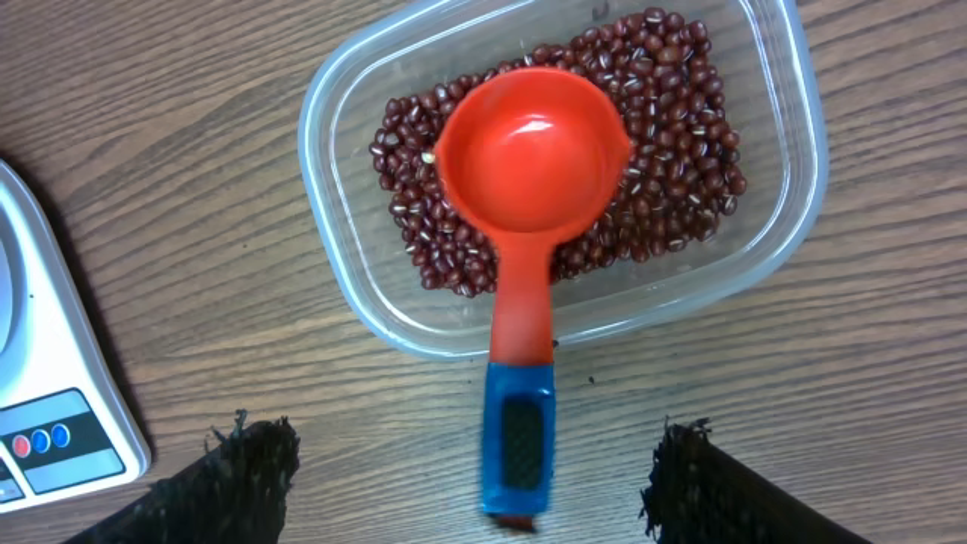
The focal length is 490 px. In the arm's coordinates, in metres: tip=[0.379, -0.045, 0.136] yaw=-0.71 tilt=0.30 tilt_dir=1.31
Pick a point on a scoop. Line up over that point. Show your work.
Scoop: pixel (532, 150)
Going straight down, the gripper lands at: (504, 357)
Offset right in the image ≈ 0.006 m
Offset up in the image ≈ 0.063 m
Image right, in the arm's axes = (cos(yaw), sin(yaw)) = (cos(-0.71), sin(-0.71)) = (0.758, -0.652)
Image up, in the arm's axes = (-sin(yaw), cos(yaw)) = (0.652, 0.758)
Move = offset right · image right + offset up · image up = 0.006 · (0.758, -0.652) + 0.063 · (0.652, 0.758) = (0.046, 0.044) m
Target = tip + move = (0.379, -0.045) + (0.046, 0.044) = (0.425, -0.001) m
Distance to move = √(0.046² + 0.044²) = 0.064 m
Lined up to begin with (within 0.02 m)? 0.064 ≥ 0.02, so no
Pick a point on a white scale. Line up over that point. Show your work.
White scale: pixel (76, 452)
Going straight down, the gripper lands at: (504, 357)
Offset right in the image ≈ -0.245 m
Offset up in the image ≈ -0.094 m
Image right, in the arm's axes = (cos(yaw), sin(yaw)) = (cos(-0.71), sin(-0.71)) = (0.758, -0.652)
Image up, in the arm's axes = (-sin(yaw), cos(yaw)) = (0.652, 0.758)
Move = offset right · image right + offset up · image up = -0.245 · (0.758, -0.652) + (-0.094) · (0.652, 0.758) = (-0.247, 0.088) m
Target = tip + move = (0.379, -0.045) + (-0.247, 0.088) = (0.132, 0.043) m
Distance to move = √((-0.247)² + 0.088²) = 0.262 m
Lined up to begin with (within 0.02 m)? 0.262 ≥ 0.02, so no
